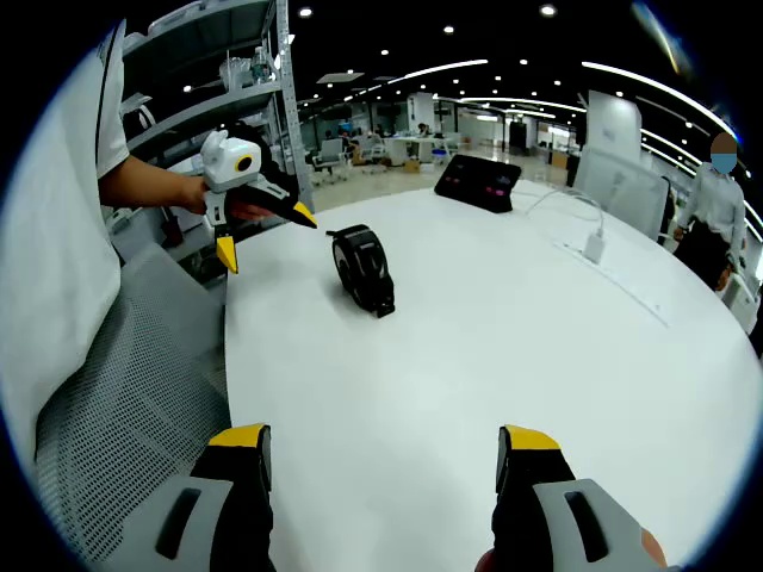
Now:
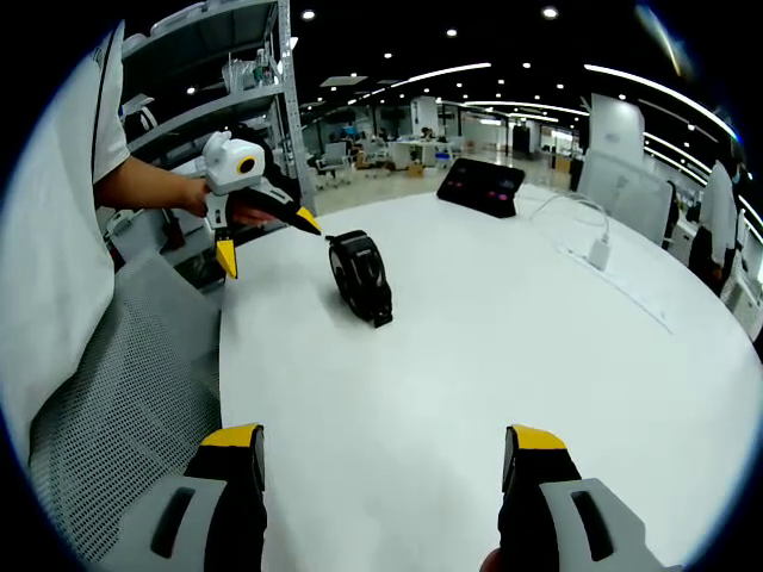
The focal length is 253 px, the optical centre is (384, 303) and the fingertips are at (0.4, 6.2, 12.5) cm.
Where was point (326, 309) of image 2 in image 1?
[329, 301]
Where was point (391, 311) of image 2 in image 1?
[393, 302]
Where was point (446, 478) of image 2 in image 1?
[444, 478]
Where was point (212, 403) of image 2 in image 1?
[218, 398]
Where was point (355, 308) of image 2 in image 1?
[359, 299]
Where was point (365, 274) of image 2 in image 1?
[368, 266]
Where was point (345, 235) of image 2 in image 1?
[347, 229]
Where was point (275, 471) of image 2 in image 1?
[279, 469]
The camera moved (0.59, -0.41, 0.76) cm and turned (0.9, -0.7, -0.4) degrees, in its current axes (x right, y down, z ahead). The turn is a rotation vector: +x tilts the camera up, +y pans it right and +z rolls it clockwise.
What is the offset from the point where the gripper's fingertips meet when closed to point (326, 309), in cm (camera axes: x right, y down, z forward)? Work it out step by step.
Same point in image 1: (329, 301)
Lens distortion: small
Corrected for the turn = (329, 301) rotated by (-0.9, 0.7, 0.4) degrees = (332, 305)
Disparity in x = 332 - 326 = 6 px, too small to triangulate
Estimated depth ≈ 31.4 cm
Right of the camera ≈ -7.4 cm
Down from the camera ≈ 0.8 cm
From the fingertips = (right, down, depth) - fingertips = (-7.4, 0.8, 31.4) - (0.4, 6.2, 12.5) = (-7.8, -5.4, 18.9) cm
Would closing now pinch that exact spot? no
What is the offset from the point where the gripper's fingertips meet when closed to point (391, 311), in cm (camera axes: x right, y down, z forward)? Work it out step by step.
Same point in image 1: (393, 302)
Lens distortion: small
Corrected for the turn = (393, 302) rotated by (-0.9, 0.7, 0.4) degrees = (396, 306)
Disparity in x = 396 - 391 = 5 px, too small to triangulate
Estimated depth ≈ 27.9 cm
Right of the camera = (x - centre x) · depth / focal length = (391 - 384) · 27.9 / 253 = 0.8 cm
Down from the camera = (y - centre y) · depth / focal length = (311 - 303) · 27.9 / 253 = 0.9 cm
From the fingertips = (right, down, depth) - fingertips = (0.8, 0.9, 27.9) - (0.4, 6.2, 12.5) = (0.4, -5.3, 15.4) cm
Would closing now pinch that exact spot? no
